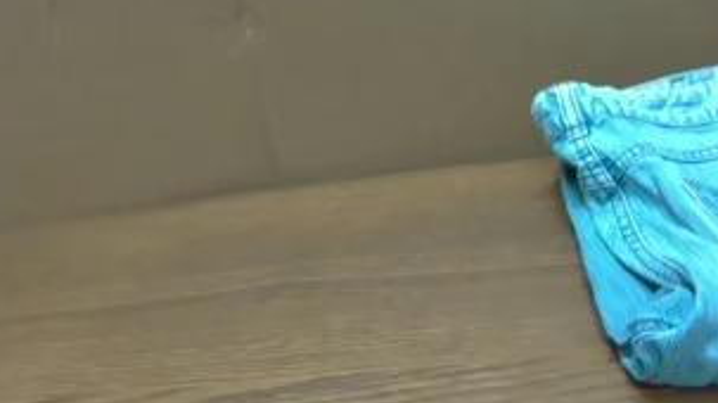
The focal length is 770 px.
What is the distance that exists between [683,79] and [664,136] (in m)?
0.074

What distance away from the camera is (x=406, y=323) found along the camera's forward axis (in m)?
0.445

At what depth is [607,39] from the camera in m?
0.596

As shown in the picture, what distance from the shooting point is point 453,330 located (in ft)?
1.413

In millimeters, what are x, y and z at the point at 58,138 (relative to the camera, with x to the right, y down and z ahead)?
(-252, -52, 630)

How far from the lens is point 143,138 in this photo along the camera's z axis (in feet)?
2.069

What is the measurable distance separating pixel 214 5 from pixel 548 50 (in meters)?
0.257

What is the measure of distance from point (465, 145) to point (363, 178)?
8.7cm

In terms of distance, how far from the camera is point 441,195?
58.8 centimetres

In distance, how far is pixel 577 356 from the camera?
15.62 inches

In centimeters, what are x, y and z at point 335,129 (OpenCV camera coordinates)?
(-2.0, -5.9, 62.9)

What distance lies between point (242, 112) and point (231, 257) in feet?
0.437

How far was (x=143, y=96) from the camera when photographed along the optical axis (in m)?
0.614

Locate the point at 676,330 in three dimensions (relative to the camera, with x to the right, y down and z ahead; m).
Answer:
(0.139, 0.057, 0.343)

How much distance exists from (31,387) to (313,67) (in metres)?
0.313

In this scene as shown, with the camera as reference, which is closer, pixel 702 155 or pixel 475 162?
pixel 702 155

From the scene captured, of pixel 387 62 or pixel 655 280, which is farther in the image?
pixel 387 62

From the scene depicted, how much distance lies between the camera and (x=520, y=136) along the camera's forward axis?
0.632 metres

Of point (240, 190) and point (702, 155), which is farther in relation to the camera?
point (240, 190)

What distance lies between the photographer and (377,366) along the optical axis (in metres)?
0.412

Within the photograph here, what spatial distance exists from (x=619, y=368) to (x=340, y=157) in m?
0.318

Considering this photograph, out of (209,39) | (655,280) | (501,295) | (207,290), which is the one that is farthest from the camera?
(209,39)

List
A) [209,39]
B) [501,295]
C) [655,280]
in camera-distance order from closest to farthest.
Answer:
[655,280] < [501,295] < [209,39]
